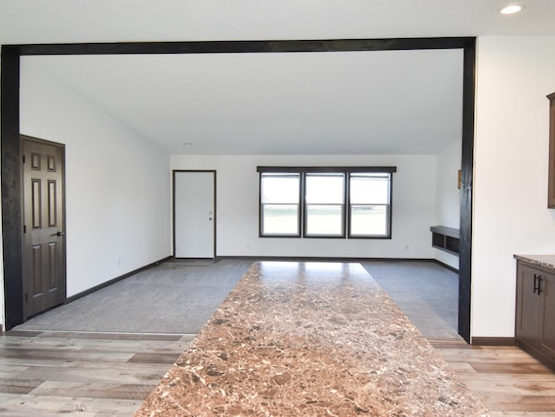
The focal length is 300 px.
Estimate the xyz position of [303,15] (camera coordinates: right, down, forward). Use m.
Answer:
(0.22, -1.56, 2.44)

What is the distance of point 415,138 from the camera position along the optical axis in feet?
17.5

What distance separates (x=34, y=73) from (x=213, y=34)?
84.3 inches

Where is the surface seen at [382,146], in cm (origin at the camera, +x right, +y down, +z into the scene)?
(205, -119, 579)

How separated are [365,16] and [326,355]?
2.56m

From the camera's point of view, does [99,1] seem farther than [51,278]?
No

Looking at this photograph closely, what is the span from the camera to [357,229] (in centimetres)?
643

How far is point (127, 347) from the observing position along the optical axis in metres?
2.80

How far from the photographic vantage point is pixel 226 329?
1117 mm

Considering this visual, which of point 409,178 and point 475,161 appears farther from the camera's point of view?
point 409,178

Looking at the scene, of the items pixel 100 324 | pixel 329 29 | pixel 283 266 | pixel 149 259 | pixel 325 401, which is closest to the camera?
pixel 325 401

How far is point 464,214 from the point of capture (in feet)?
9.22

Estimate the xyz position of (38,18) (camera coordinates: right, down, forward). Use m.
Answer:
(-1.99, -1.59, 2.62)

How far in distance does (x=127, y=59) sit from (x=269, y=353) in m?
3.61

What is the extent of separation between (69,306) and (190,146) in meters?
3.43

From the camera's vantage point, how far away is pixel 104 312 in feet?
11.8

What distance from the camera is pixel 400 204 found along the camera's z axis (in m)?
6.29

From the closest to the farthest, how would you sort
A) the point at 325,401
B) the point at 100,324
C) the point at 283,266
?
the point at 325,401 → the point at 283,266 → the point at 100,324

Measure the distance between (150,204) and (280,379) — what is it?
562cm

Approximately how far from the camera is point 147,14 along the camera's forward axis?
2496mm

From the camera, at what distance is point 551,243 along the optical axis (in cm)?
269

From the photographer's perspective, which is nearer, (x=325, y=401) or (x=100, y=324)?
(x=325, y=401)

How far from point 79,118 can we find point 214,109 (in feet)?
5.67
